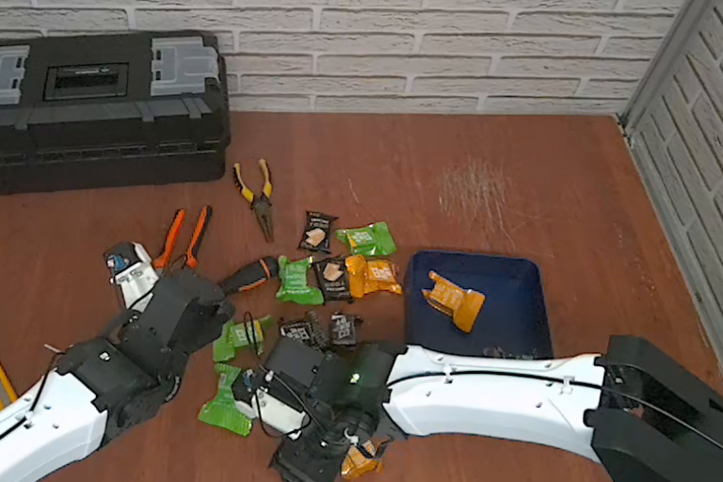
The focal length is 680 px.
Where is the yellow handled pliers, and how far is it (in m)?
(268, 184), 1.115 m
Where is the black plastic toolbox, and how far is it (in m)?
(71, 111), 0.989 m
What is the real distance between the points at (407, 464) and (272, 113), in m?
0.650
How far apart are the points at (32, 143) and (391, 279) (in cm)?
56.2
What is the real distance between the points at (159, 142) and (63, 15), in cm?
28.5
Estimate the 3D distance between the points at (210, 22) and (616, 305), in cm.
76.1
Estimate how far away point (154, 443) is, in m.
0.867
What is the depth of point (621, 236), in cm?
107.4
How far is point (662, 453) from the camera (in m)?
0.451
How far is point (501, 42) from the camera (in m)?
1.158
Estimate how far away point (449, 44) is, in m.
1.156
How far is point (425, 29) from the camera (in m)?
1.132
